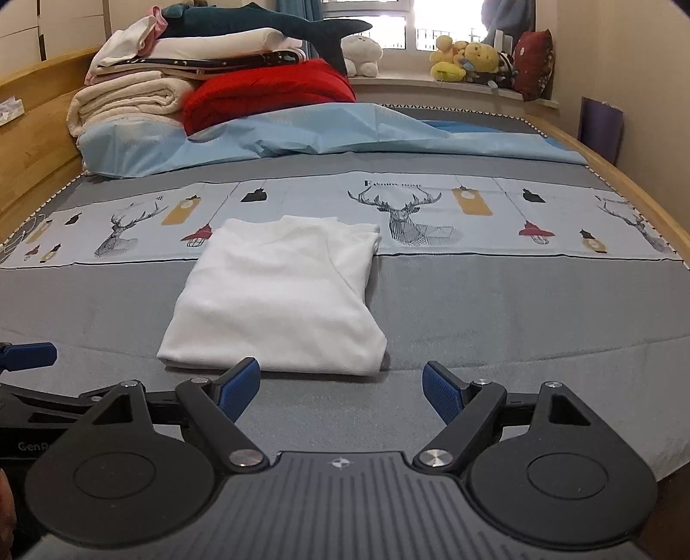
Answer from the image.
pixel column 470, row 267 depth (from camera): 45 centimetres
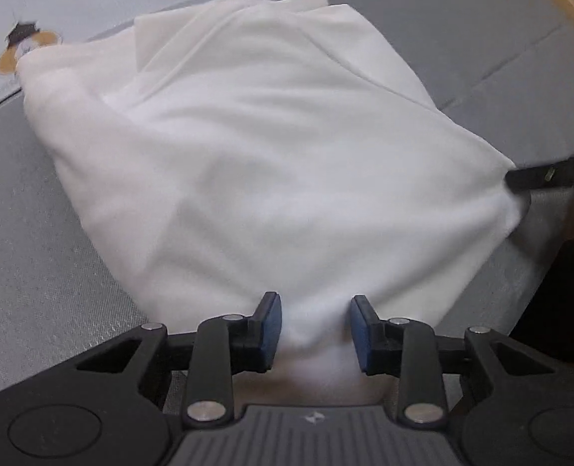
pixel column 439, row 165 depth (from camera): 19 centimetres
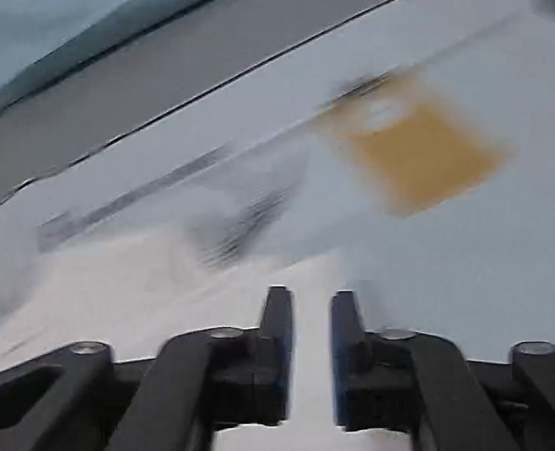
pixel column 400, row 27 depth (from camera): 42 centimetres
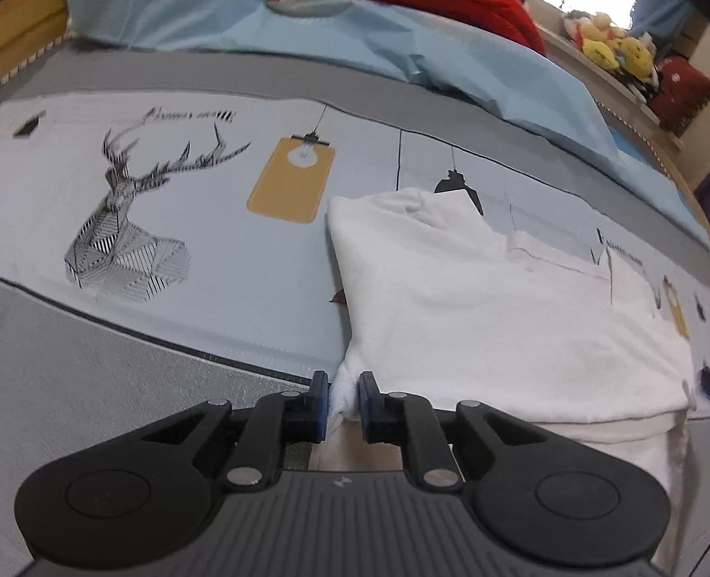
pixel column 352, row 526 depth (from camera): 5 centimetres
